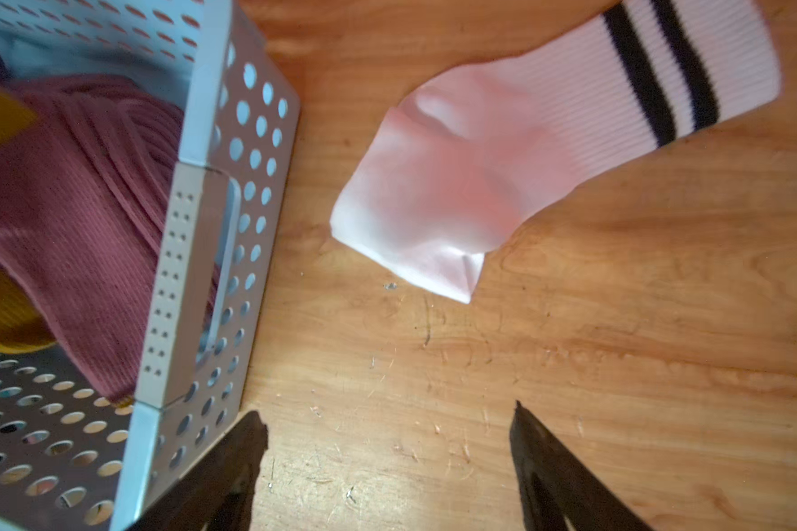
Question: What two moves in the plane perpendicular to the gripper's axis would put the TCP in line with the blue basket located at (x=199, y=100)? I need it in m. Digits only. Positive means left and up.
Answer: (0.064, 0.086)

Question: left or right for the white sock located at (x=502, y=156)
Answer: right

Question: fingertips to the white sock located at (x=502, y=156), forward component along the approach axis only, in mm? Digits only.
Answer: 96

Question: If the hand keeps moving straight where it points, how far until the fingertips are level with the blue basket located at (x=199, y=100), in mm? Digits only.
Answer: 49

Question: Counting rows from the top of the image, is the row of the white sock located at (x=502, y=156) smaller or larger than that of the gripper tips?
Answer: smaller

